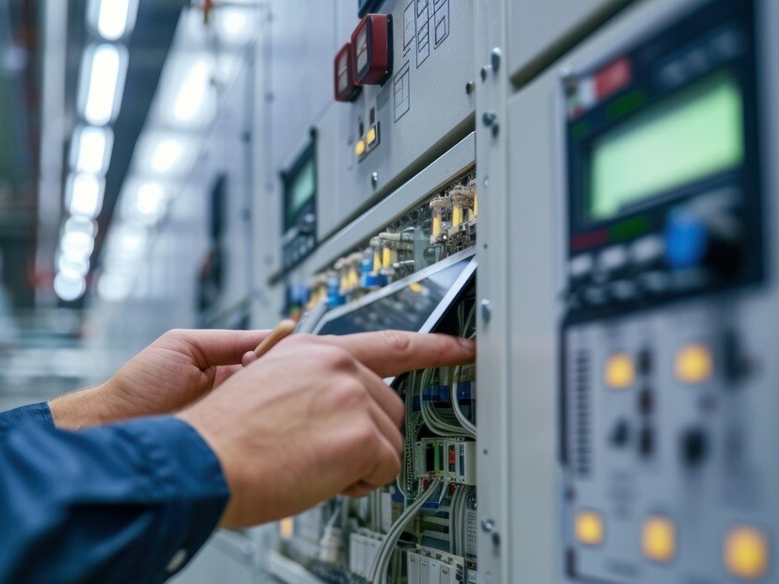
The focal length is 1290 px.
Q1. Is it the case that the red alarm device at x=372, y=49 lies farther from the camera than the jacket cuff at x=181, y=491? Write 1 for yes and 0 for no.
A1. 1

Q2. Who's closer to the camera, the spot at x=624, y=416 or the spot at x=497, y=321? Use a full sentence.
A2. Of the spot at x=624, y=416 and the spot at x=497, y=321, nearest the camera position is the spot at x=624, y=416.

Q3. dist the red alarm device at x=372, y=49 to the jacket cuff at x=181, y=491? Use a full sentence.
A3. The distance separating the red alarm device at x=372, y=49 and the jacket cuff at x=181, y=491 is roughly 20.2 in.

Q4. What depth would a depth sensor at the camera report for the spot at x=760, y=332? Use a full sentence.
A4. The spot at x=760, y=332 has a depth from the camera of 27.3 in.

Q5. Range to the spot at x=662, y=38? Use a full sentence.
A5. Relative to the camera, the spot at x=662, y=38 sits at a depth of 29.8 in.

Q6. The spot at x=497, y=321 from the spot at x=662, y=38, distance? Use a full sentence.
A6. The real-world distance between the spot at x=497, y=321 and the spot at x=662, y=38 is approximately 9.5 in.

